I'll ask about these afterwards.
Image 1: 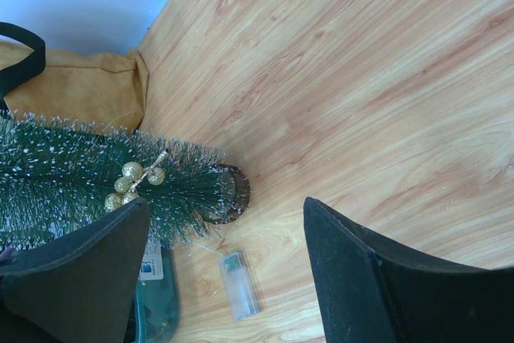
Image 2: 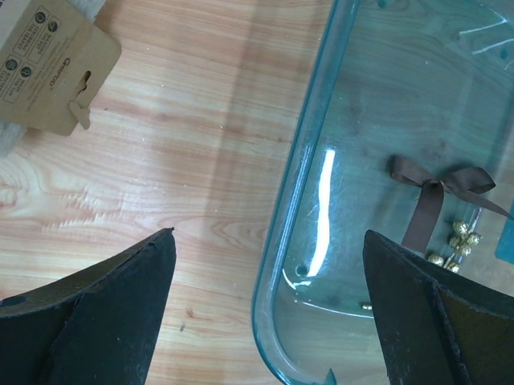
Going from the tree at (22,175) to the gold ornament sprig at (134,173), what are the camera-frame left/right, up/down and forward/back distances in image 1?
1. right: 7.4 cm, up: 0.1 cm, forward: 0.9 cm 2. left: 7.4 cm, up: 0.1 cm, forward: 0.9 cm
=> 1. right: 7.4 cm, up: 0.1 cm, forward: 0.9 cm
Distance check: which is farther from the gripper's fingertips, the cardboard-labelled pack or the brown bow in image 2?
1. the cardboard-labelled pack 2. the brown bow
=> 2. the brown bow
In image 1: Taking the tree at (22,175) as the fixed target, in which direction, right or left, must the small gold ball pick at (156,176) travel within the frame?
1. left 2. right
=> 1. left
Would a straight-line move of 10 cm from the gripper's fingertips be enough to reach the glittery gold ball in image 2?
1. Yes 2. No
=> 2. No
